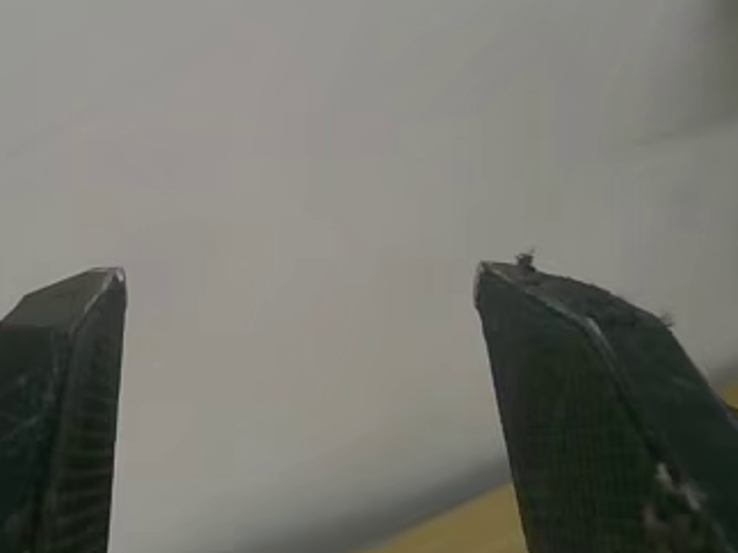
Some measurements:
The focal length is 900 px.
Input: camera distance: the surface at (x=23, y=414) less than the surface at (x=531, y=300)? Return a boolean.
Output: True
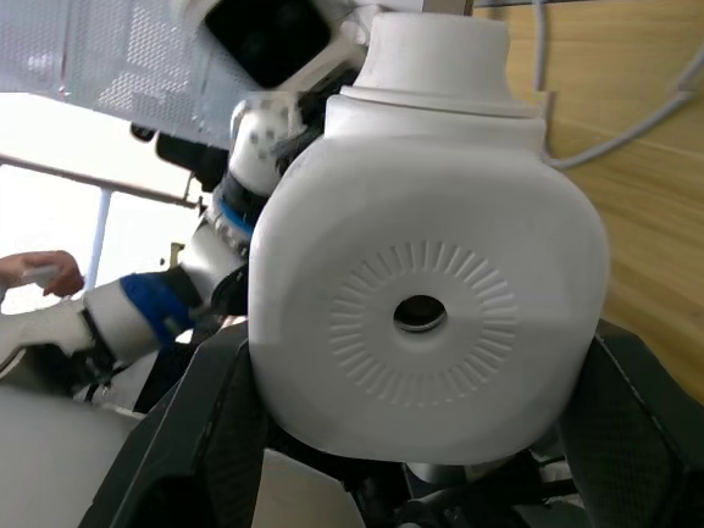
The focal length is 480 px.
Input: camera distance: the surface at (x=399, y=246) less than the surface at (x=577, y=166)? Return a boolean.
Output: True
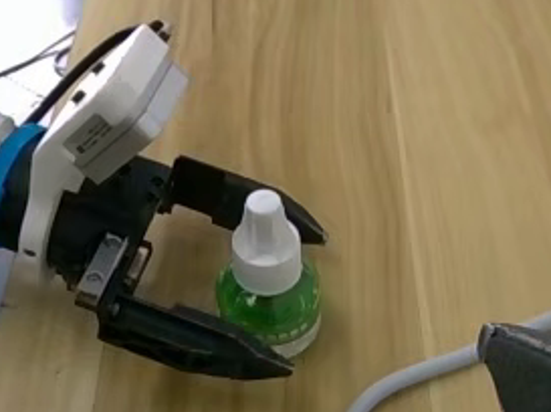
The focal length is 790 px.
Input: camera distance: the surface at (x=13, y=388) less than the surface at (x=533, y=382)? Return a boolean.
Output: False
